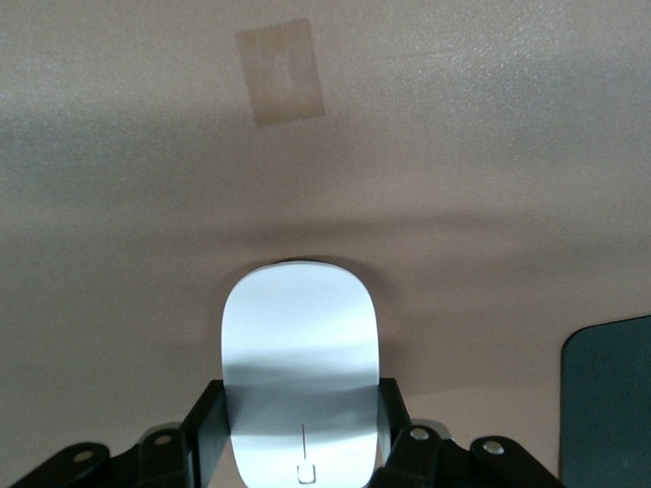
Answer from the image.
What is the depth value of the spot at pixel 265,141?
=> 13.6 cm.
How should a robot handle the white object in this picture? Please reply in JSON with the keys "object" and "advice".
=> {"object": "white computer mouse", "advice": "Grip it gently by its sides, keep it level, and avoid pressing hard on its smooth top."}
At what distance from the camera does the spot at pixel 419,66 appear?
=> 13.0 cm.
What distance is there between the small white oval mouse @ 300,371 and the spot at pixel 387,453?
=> 4.2 cm.
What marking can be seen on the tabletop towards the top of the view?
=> There is a tan, roughly rectangular patch that looks a little darker than the surface around it.
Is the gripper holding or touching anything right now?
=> Yes, its two black fingers are on either side of a smooth white computer mouse and appear to be gripping it.
